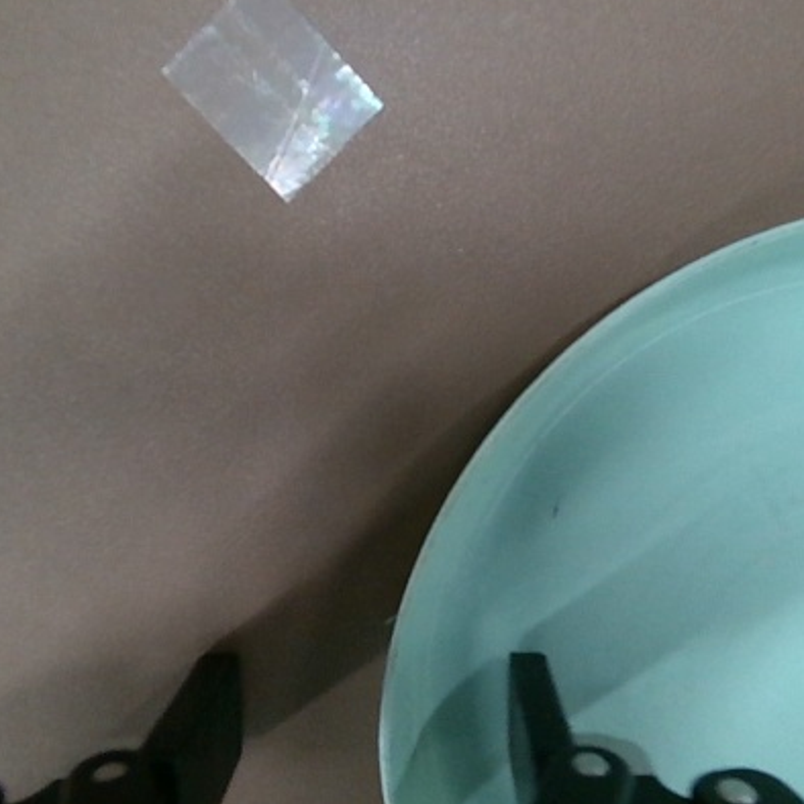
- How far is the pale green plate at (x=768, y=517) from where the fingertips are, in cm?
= 8.6
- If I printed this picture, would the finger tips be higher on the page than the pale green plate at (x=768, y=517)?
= no
